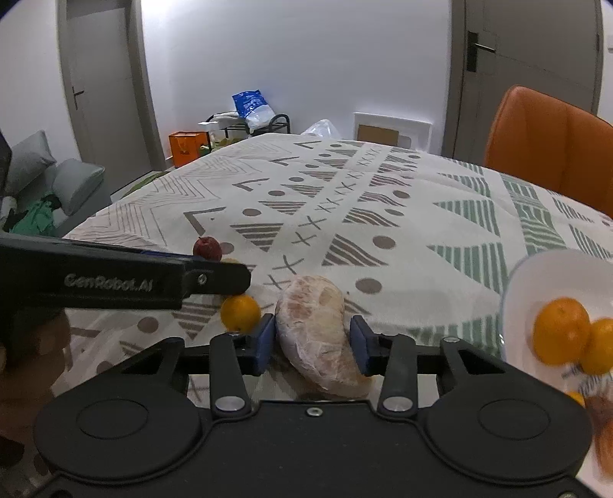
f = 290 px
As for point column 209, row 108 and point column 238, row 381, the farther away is point column 209, row 108.
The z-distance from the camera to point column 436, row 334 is 16 cm.
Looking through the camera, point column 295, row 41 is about 144 cm away.
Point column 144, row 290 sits 9 cm from the camera.
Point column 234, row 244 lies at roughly 24 cm from the camera.
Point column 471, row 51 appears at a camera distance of 103 cm.
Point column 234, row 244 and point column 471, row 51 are 157 cm apart.
